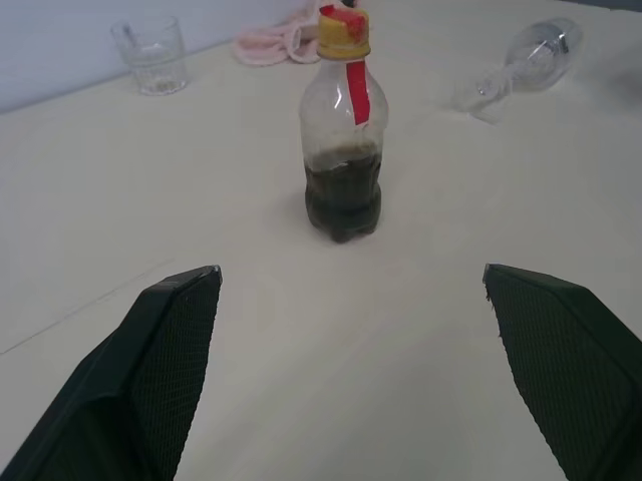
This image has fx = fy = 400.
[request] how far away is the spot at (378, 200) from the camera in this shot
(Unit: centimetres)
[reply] About 30.7 centimetres.
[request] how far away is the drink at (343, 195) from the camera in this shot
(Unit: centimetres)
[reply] About 28.4 centimetres.
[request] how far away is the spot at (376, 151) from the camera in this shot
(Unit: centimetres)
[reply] About 27.3 centimetres.
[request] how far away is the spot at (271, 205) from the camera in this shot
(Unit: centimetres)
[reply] About 34.4 centimetres.
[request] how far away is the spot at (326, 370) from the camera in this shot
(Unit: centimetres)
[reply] About 23.8 centimetres.
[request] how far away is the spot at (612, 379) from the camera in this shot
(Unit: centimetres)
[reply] About 6.1 centimetres.
